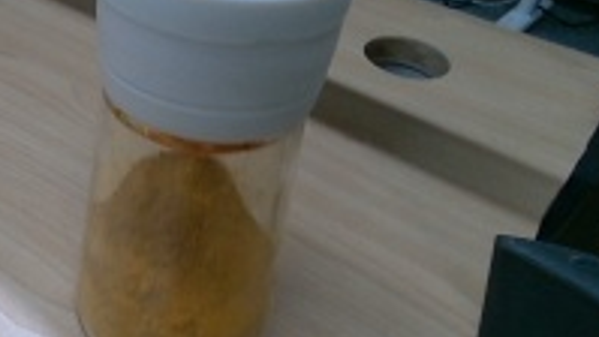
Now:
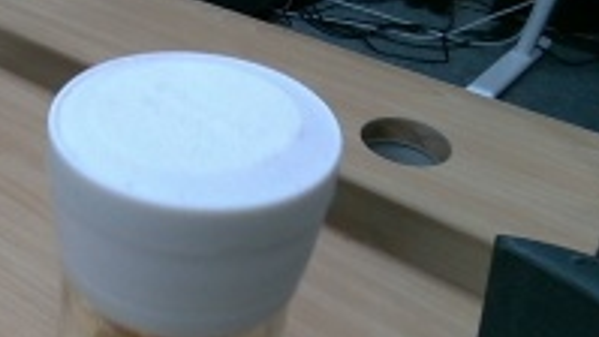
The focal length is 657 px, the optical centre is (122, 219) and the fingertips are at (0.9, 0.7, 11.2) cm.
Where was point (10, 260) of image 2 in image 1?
[31, 148]
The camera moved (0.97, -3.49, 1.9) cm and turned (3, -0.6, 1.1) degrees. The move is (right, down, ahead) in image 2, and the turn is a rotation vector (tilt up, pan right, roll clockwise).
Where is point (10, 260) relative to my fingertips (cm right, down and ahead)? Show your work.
Match in image 1: (31, 148)
Lens distortion: small
Corrected for the turn = (31, 148) rotated by (-3, 0.6, -1.1) degrees = (37, 184)
Disparity in y = 184 − 260 = -76 px
Pixels from centre = 184 − 219 = -35 px
Depth = (focal length × move down − pixels from centre × move ahead) ÷ disparity = (657 × (-3.49) − (-35) × 1.9) ÷ (-76) = (-2292.93 − (-66.5)) ÷ (-76) = -2226.43 ÷ (-76) = 29.3 cm
Right of the camera = (x − centre x) × depth ÷ focal length = (10 − 122) × 29.3 ÷ 657 = -5.0 cm
Down from the camera = (y − centre y) × depth ÷ focal length = (260 − 219) × 29.3 ÷ 657 = 1.8 cm
Offset = (right, down, depth) − fingertips = (-5.0, 1.8, 29.3) − (0.9, 0.7, 11.2) = (-5.9, 1.1, 18.1) cm
Between the fingers? no
